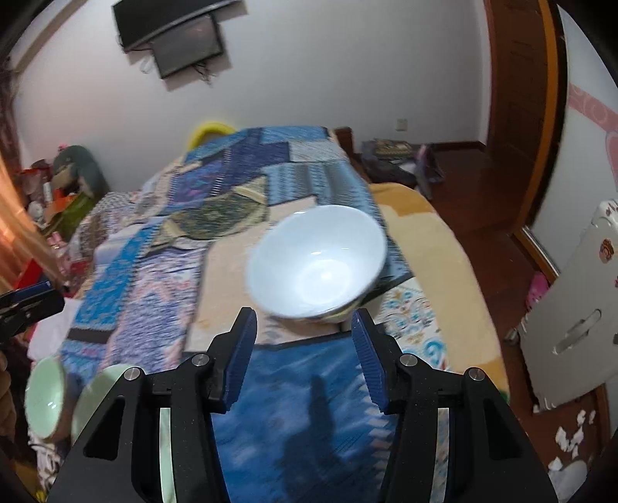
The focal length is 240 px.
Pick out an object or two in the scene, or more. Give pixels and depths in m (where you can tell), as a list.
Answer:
- patchwork-covered table (309, 406): 0.170 m
- green plate (97, 395)
- white bowl (317, 263): 0.281 m
- white fridge (579, 310)
- green bowl (44, 402)

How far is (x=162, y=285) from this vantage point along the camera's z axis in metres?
0.31

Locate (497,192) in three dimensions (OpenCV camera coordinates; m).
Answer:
(1.338, -0.442, 1.188)

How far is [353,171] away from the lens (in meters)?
0.44

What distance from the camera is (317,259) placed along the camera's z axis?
0.28 metres

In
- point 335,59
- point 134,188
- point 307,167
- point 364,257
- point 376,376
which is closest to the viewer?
point 376,376

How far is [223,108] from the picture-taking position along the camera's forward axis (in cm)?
118.2

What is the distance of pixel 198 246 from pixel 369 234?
0.27 meters

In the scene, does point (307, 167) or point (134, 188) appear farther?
point (134, 188)

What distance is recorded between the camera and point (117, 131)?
1.07 meters

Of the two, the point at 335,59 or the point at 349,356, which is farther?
the point at 335,59

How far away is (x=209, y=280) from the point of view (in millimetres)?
299

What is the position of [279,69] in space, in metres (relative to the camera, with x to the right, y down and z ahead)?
(-0.135, -1.085, 1.063)

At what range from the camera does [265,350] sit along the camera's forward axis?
0.22m

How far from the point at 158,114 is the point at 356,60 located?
126.3 cm

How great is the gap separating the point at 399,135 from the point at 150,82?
172.0 centimetres

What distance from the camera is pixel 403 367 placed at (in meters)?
0.07

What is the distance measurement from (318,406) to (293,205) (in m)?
0.33
